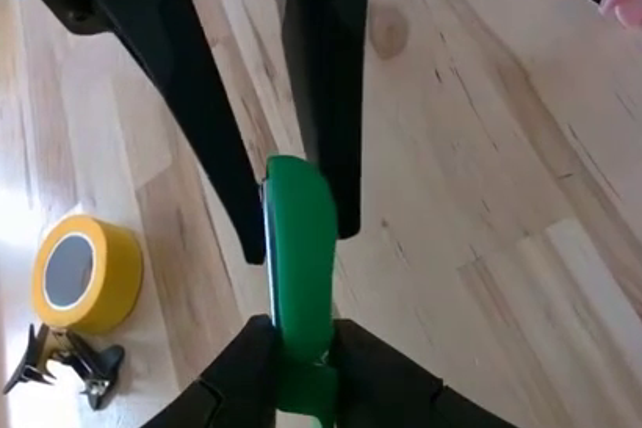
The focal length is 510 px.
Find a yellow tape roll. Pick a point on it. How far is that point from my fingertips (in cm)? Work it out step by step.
Where the fingertips would meet: pixel (304, 352), depth: about 11.0 cm
Yellow tape roll: pixel (88, 264), depth: about 25.9 cm
Ahead = object depth - fingertip depth = 25.9 - 11.0 = 14.9 cm
Right of the fingertips: about -9.6 cm
Down from the fingertips: about -1.9 cm
Distance = sqrt(ahead^2 + right^2 + down^2) = sqrt(14.9^2 + (-9.6)^2 + (-1.9)^2) = 17.8 cm
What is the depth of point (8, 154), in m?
0.374
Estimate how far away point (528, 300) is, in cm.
16.7
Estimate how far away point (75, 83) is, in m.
0.343
